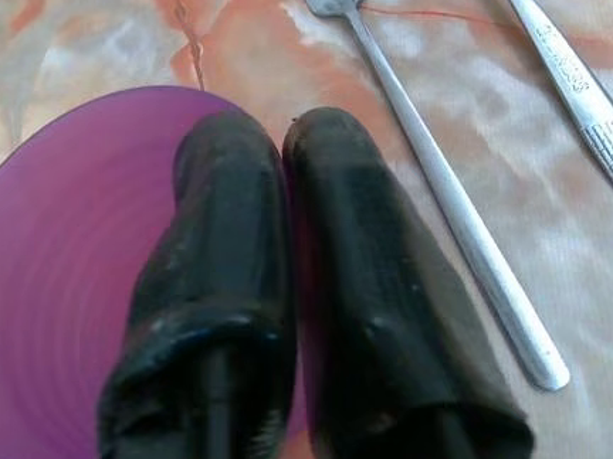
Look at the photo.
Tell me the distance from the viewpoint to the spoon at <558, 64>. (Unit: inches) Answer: 6.9 inches
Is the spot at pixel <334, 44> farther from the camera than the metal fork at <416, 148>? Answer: yes
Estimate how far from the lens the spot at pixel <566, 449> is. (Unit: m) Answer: 0.138 meters
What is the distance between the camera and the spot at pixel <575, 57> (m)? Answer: 0.175 meters
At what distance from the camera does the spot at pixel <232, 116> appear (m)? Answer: 0.102 meters
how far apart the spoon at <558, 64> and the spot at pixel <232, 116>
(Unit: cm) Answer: 11.9 centimeters
